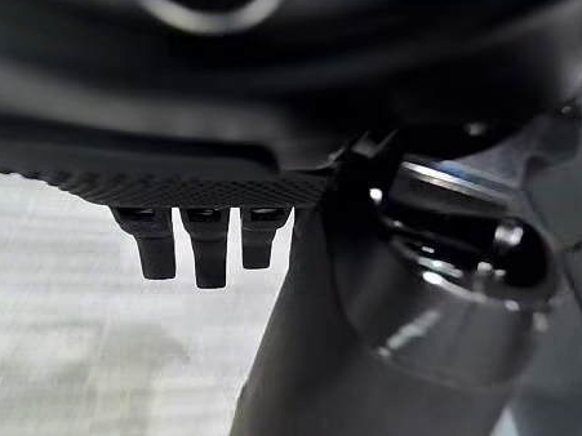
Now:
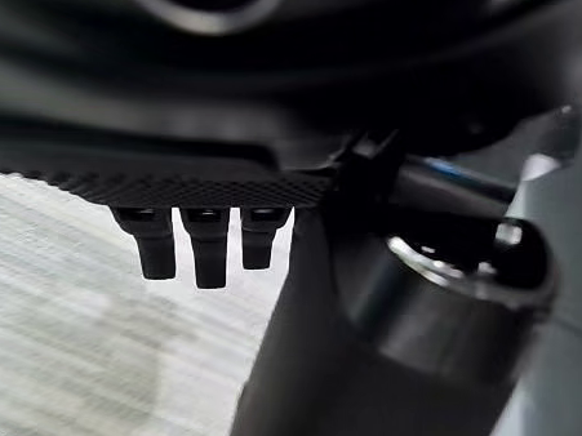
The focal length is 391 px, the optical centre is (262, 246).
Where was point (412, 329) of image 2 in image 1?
moved
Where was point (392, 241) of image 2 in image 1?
moved
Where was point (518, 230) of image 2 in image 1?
on the gripper
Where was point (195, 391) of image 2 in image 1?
out of view
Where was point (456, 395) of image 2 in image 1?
on the gripper
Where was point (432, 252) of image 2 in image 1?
on the gripper
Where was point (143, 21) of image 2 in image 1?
on the gripper
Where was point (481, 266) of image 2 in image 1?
on the gripper
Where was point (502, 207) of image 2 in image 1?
on the gripper
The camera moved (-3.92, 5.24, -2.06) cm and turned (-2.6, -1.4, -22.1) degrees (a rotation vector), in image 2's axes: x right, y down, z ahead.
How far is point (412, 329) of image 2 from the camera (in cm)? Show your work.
In image 1: it moved, so can't triangulate
Estimated depth ≈ 7.1 cm
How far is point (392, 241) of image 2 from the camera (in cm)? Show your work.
In image 1: it moved, so can't triangulate
Estimated depth ≈ 7.0 cm
